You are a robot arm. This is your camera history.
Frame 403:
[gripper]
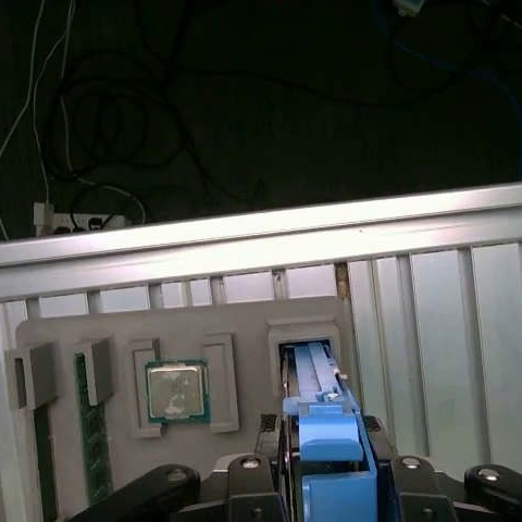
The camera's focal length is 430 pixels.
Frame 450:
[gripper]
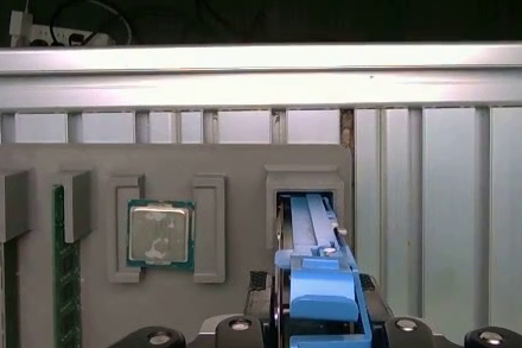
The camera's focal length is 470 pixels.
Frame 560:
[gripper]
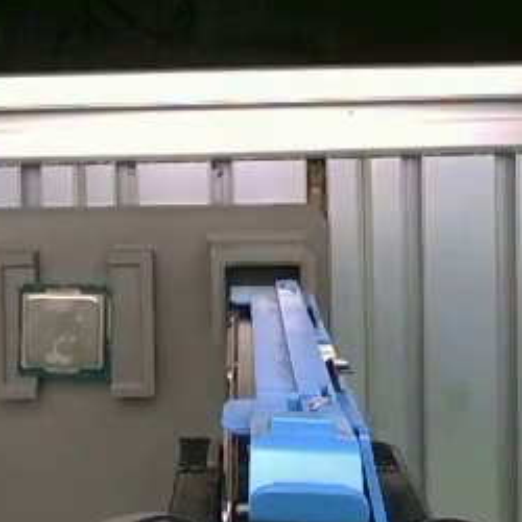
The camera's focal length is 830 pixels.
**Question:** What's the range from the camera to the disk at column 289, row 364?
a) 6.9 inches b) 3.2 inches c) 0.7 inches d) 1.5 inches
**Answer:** a)

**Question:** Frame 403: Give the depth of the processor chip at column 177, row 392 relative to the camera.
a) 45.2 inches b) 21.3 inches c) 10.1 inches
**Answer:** c)

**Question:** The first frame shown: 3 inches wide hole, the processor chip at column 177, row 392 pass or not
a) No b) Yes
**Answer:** b)

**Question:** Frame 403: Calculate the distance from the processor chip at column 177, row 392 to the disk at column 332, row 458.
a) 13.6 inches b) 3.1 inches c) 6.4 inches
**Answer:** c)

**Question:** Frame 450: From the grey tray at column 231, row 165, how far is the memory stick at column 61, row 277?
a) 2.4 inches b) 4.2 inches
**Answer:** b)

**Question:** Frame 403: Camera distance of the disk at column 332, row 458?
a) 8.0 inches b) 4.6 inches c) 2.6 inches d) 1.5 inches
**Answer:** b)

